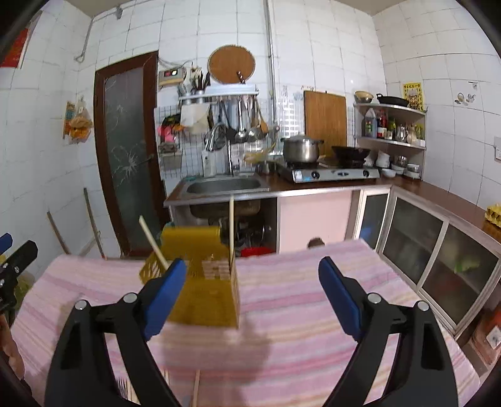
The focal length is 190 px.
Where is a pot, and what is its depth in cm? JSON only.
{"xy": [304, 150], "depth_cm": 113.6}
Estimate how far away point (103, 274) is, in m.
0.388
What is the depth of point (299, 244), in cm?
124.7
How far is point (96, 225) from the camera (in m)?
1.473
